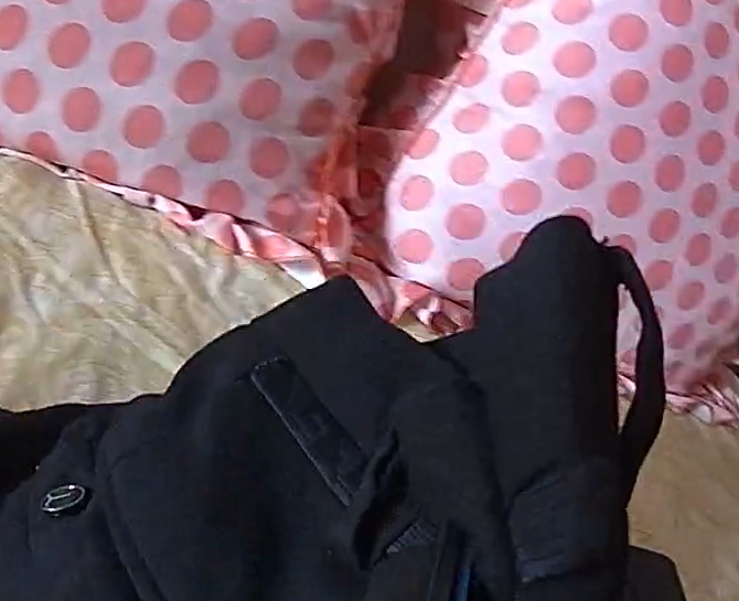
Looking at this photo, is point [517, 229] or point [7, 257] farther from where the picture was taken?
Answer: Point [517, 229]
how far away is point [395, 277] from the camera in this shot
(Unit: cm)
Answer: 50.5 centimeters
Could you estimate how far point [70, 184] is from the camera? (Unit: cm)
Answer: 41.7 centimeters
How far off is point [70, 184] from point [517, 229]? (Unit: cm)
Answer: 32.0 centimeters
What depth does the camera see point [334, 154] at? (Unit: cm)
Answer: 47.6 centimeters
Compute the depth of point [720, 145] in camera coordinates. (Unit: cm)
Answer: 46.6 centimeters
